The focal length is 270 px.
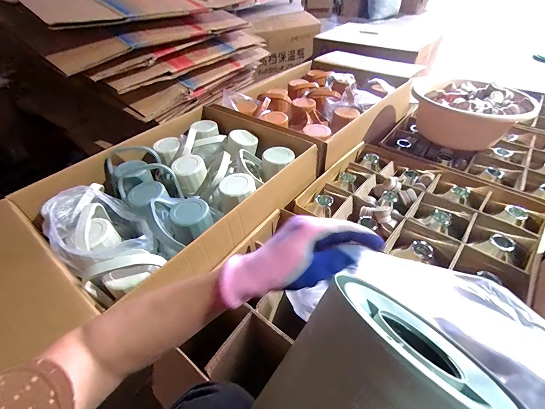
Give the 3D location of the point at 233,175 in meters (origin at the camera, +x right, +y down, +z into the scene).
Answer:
(-0.117, -0.085, 0.815)

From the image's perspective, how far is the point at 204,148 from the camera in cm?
100.3

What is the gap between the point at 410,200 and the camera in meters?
0.826

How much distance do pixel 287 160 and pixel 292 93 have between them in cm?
64.9

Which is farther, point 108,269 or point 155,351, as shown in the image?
point 108,269

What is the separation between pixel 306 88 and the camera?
1.335 m

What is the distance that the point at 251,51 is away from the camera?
1.363 m

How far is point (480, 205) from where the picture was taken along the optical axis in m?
0.830

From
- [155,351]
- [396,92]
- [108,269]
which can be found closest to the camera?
[155,351]

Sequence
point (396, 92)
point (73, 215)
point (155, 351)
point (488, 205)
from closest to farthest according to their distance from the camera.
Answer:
point (155, 351), point (73, 215), point (488, 205), point (396, 92)

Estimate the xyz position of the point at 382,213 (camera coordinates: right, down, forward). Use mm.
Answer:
(304, 26, 753)

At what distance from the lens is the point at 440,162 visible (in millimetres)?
970

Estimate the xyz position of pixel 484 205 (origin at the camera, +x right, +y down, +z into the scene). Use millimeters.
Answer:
(650, 4, 833)

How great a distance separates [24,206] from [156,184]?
1.494 feet

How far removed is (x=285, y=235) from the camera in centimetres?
28.3

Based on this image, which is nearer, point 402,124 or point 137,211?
point 137,211

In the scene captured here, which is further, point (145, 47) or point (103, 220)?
point (145, 47)

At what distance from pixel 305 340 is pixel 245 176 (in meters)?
0.609

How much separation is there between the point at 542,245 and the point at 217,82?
131.7 cm

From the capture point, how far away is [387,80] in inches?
52.48

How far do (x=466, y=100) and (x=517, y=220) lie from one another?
16.79 inches

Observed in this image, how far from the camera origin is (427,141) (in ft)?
3.443

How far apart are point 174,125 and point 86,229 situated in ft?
1.920
